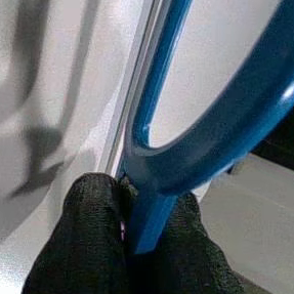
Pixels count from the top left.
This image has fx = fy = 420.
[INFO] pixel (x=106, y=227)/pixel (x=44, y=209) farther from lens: pixel (x=44, y=209)
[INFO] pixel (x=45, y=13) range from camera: 0.09m
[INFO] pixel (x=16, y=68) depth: 0.08m
